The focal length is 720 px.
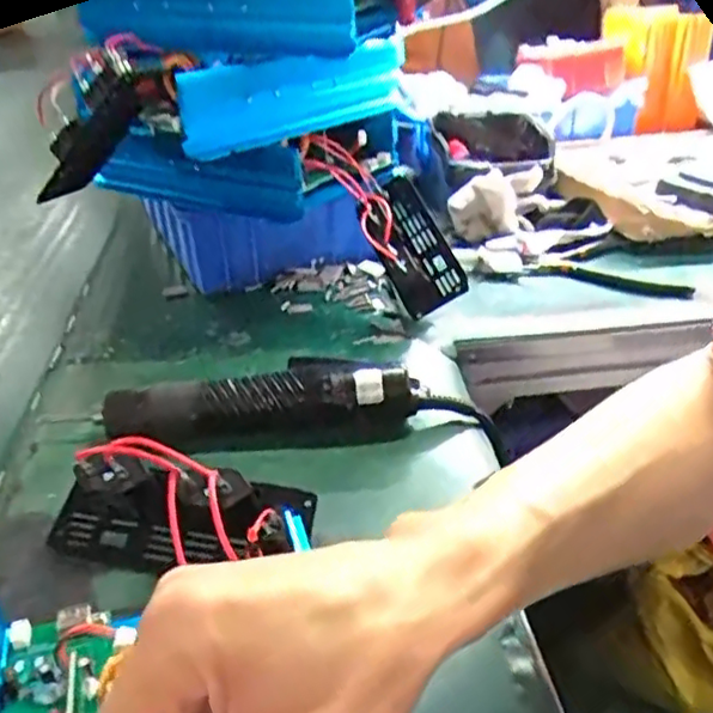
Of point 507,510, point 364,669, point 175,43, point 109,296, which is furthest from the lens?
point 109,296

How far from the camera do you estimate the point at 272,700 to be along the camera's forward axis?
196mm

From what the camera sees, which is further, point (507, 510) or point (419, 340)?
point (419, 340)

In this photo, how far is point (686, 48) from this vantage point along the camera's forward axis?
862 millimetres

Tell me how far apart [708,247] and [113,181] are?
54.7 centimetres

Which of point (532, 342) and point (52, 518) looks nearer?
point (52, 518)

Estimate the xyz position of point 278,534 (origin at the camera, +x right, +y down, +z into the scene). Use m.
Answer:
(-0.039, 0.090, 0.364)

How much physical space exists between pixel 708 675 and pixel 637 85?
771 mm

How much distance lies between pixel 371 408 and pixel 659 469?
194mm

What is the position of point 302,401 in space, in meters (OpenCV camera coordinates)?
(-0.035, 0.029, 0.460)

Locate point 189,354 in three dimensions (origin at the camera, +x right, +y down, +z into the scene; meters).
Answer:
(-0.129, -0.001, 0.560)

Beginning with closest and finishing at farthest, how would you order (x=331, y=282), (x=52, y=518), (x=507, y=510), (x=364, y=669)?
(x=364, y=669) < (x=507, y=510) < (x=52, y=518) < (x=331, y=282)

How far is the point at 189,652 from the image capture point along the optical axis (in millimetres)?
192

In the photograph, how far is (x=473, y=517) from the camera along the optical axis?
0.869 feet

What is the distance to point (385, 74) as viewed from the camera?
67.1 cm

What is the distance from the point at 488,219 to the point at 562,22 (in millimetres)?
757

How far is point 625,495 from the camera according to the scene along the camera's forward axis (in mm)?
294

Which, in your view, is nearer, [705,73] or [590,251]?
[590,251]

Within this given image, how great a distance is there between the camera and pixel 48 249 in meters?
0.848

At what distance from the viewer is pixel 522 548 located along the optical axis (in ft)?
0.796

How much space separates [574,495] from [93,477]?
0.243 m

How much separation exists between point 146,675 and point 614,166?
77.1 cm

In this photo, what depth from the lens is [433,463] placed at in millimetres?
453
